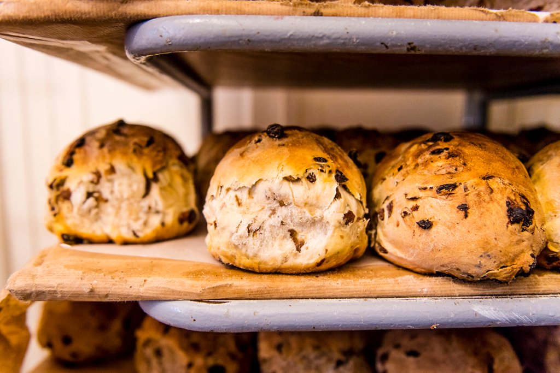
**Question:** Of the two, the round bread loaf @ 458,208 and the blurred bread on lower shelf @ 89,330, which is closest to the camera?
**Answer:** The round bread loaf.

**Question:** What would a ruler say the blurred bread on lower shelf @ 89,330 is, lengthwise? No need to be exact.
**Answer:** 101 millimeters.

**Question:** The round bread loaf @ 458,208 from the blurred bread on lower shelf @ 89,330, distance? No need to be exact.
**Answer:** 355 millimeters.

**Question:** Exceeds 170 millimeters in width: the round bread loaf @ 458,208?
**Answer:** No.

